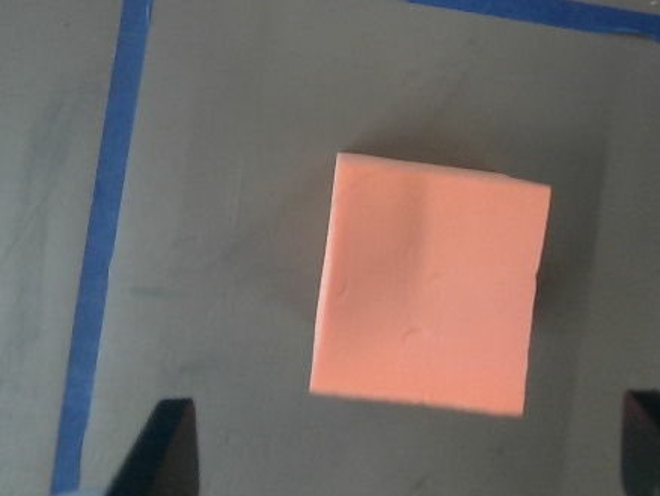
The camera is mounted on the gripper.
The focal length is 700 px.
the orange block near (x=428, y=285) width (real) - 5.6 centimeters
